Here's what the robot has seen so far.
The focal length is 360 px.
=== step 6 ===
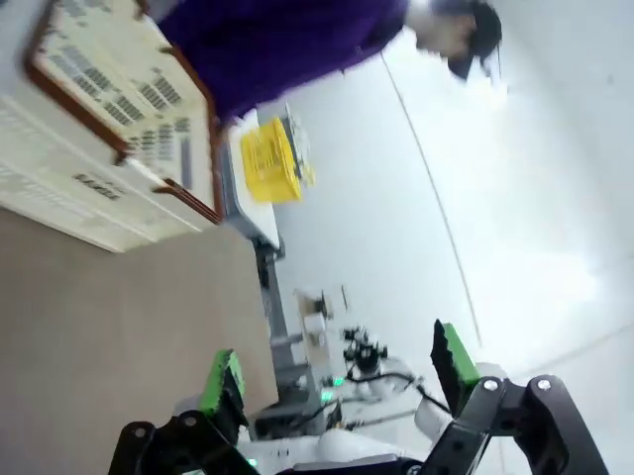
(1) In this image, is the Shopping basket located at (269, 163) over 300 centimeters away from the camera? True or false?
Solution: false
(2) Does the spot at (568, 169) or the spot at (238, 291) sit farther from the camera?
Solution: The spot at (568, 169), by depth.
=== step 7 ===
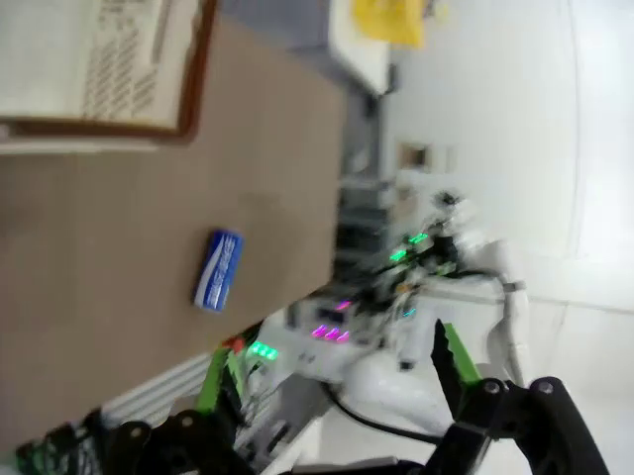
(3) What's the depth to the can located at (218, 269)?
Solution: Depth: 55 centimeters.
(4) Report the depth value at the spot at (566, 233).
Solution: I'd say 314 centimeters.
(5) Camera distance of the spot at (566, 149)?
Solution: 297 centimeters or so.
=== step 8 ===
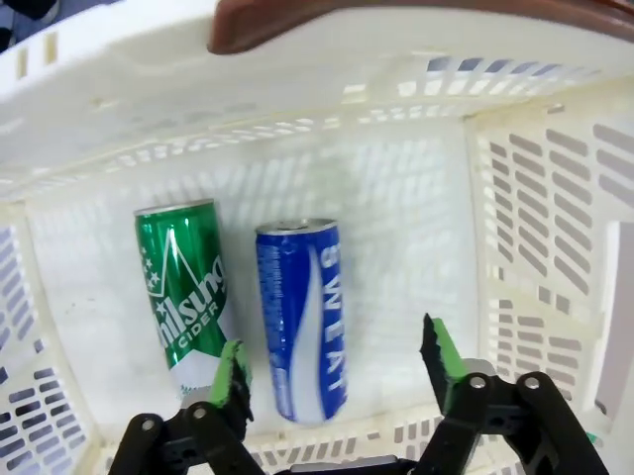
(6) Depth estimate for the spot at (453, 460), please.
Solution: Roughly 7 centimeters from the viewpoint.
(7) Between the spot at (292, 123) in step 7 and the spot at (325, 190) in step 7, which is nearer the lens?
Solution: It's the spot at (292, 123) in step 7.
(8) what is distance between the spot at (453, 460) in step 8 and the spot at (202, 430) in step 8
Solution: Approximately 7 centimeters.
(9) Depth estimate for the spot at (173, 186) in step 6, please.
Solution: Around 40 centimeters.
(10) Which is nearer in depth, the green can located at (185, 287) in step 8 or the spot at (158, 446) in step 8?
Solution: The nearer one is the spot at (158, 446) in step 8.
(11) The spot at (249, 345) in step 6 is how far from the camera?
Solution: Looks like 107 centimeters.
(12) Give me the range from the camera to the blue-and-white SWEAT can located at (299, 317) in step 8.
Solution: That's 20 centimeters.
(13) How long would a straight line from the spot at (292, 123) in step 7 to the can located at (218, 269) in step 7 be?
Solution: Roughly 39 centimeters in a straight line.
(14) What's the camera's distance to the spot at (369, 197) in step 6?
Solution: The spot at (369, 197) in step 6 sits about 439 centimeters away.
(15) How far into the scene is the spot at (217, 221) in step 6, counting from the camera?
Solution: 51 centimeters or so.
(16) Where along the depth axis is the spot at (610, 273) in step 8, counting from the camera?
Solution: 13 centimeters.
